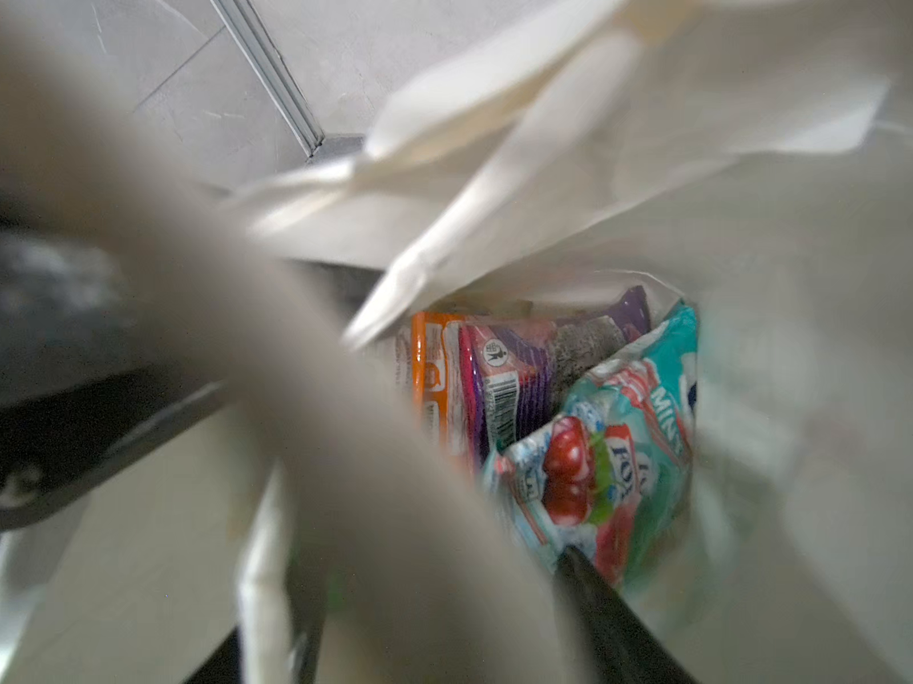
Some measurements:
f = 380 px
If a robot asked for the rightmost of the teal packet at (600, 462) and the orange packet at (427, 379) picked the teal packet at (600, 462), did it make a mistake?
=> no
Would the teal packet at (600, 462) have to shift right in the image to move horizontally toward the orange packet at (427, 379)?
=> no
